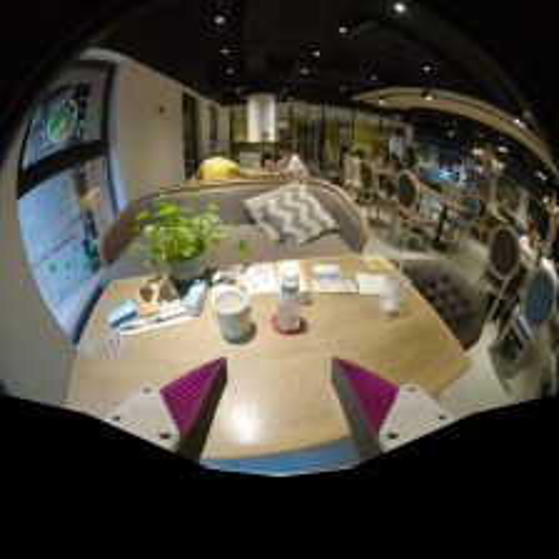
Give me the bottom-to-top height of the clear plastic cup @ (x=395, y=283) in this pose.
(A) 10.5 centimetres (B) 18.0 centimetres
(A) 10.5 centimetres
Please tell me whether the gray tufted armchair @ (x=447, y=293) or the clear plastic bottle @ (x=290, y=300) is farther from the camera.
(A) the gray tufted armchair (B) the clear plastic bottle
(A) the gray tufted armchair
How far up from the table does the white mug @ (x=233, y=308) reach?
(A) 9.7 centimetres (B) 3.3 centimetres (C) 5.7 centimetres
(A) 9.7 centimetres
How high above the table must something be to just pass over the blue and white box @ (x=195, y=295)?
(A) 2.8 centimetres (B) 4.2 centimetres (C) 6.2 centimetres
(B) 4.2 centimetres
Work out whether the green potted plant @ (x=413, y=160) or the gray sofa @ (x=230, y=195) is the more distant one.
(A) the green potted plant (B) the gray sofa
(A) the green potted plant
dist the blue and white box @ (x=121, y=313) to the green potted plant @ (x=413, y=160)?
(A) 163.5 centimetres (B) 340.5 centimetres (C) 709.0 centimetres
(C) 709.0 centimetres
